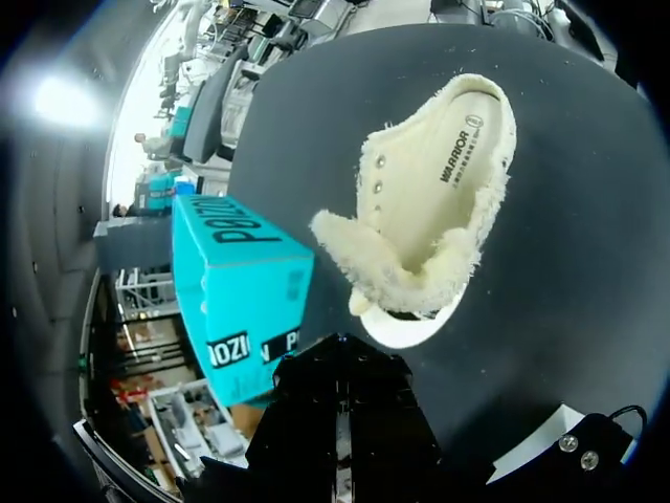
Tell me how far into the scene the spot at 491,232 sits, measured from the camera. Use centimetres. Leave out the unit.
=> 16.5
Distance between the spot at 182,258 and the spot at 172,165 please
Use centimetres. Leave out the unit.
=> 487.4
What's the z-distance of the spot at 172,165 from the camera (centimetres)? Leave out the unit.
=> 349.2
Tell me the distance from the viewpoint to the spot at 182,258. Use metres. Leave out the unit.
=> 0.501
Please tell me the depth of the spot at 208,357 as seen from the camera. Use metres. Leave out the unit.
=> 0.366
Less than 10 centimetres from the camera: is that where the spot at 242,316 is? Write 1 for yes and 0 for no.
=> 0
